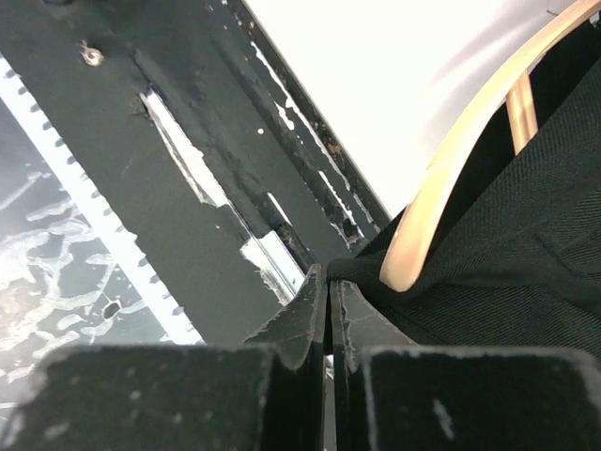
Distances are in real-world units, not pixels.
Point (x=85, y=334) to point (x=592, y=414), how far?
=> About 24.2cm.
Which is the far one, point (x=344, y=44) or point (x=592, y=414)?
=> Point (x=344, y=44).
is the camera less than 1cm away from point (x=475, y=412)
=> No.
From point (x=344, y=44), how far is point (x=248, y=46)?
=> About 5.2cm.
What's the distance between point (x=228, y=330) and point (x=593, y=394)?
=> About 20.7cm.
